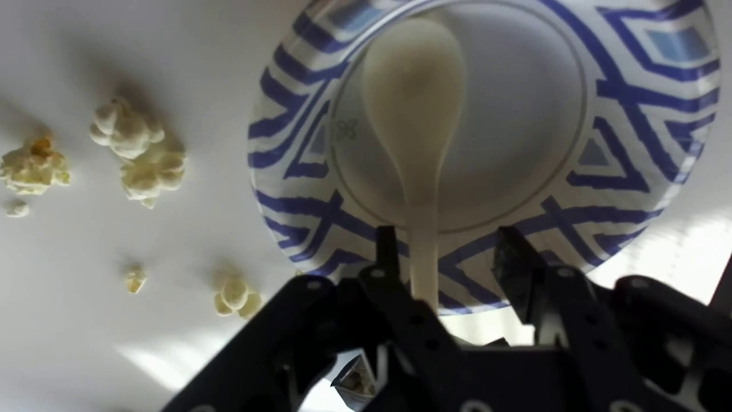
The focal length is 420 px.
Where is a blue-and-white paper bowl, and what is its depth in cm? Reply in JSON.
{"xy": [623, 183], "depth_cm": 15.7}
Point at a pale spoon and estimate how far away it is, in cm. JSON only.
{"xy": [414, 86], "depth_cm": 14.5}
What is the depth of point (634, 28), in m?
0.117
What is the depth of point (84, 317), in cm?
22.4
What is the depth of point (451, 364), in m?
0.080
